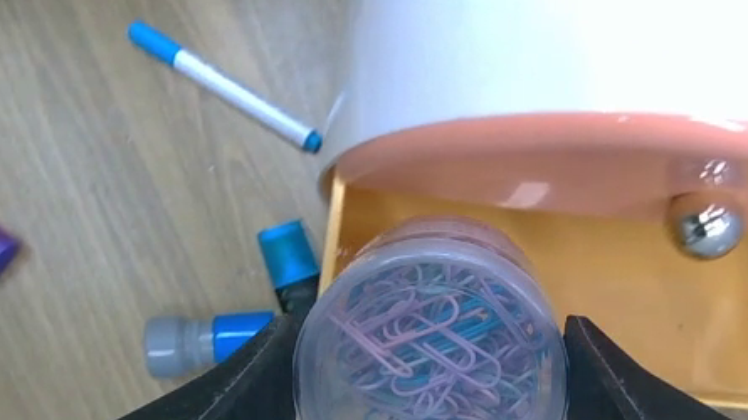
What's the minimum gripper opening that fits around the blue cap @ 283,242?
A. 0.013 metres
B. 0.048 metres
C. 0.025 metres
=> C
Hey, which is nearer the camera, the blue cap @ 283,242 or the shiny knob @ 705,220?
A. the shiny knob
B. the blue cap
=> A
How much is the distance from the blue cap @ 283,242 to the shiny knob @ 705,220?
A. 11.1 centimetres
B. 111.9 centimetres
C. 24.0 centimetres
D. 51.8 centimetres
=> C
